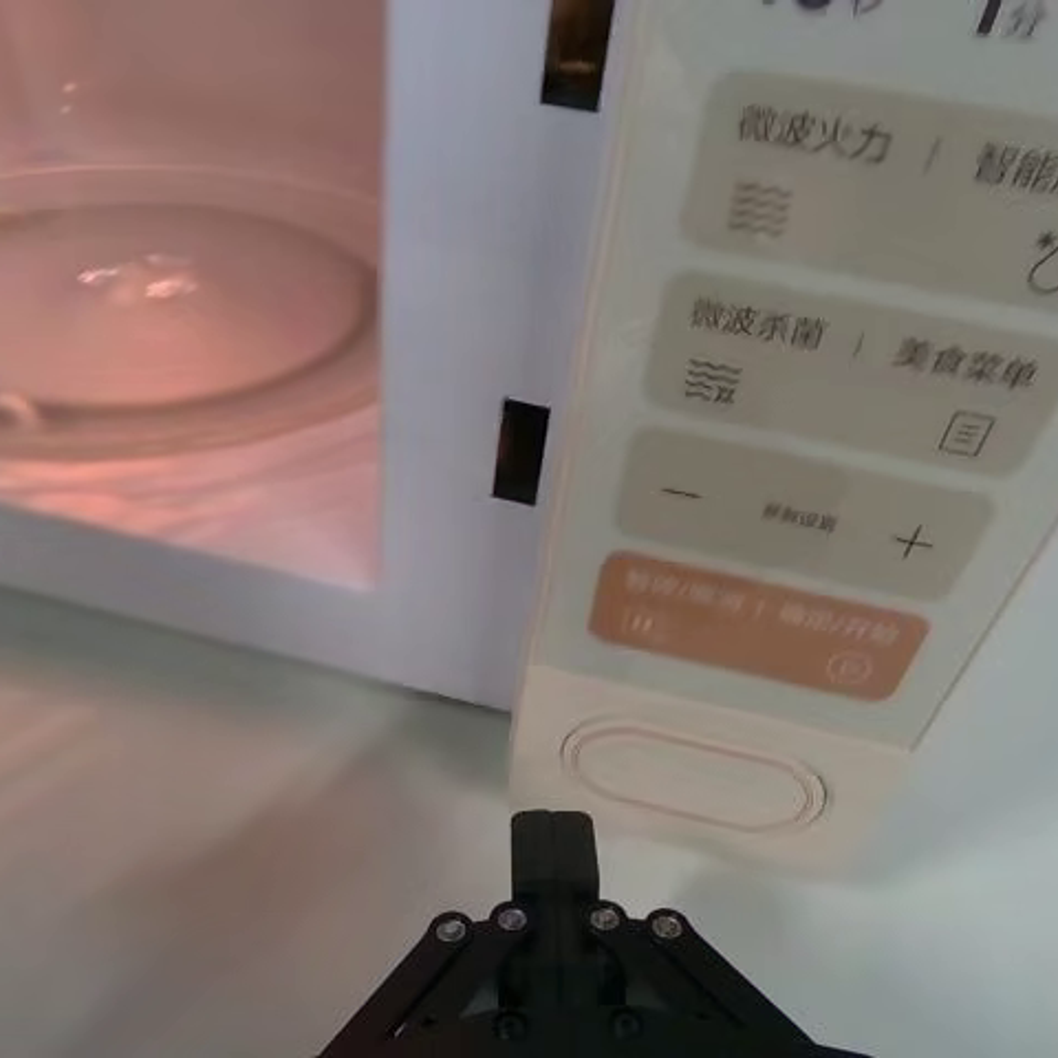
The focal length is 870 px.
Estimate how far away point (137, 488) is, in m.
0.238
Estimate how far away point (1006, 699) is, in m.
0.276
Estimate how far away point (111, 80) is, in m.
0.431
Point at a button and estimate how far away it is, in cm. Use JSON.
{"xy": [702, 774], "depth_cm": 18.7}
